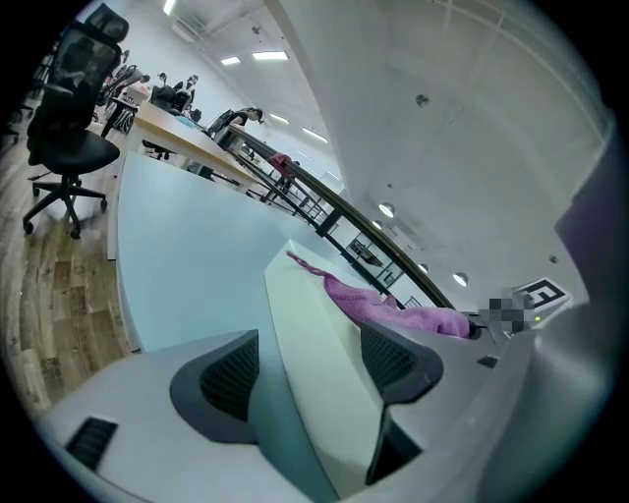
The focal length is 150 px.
> Between the spot at pixel (380, 155) and the spot at pixel (200, 269), what's the distance in feet?
15.4 ft
> What's the range from the camera to the spot at pixel (382, 161) in feet?
11.9 ft
> Work out how far the spot at pixel (200, 269) is from the camera's viewpoint. Give it in feet.
0.4 ft
> Quick one: depth of the spot at pixel (335, 147) in feet?
9.9 ft
> Need the camera-distance difference: the spot at pixel (380, 155) minus the spot at pixel (424, 283). Give it in feet.
8.8 ft
> Need the farther of the spot at pixel (280, 140) and the spot at pixel (441, 207) from the camera.
The spot at pixel (280, 140)
> Measure the spot at pixel (335, 147) to the spot at pixel (424, 283), straight line. Give it in feet.
11.3 ft
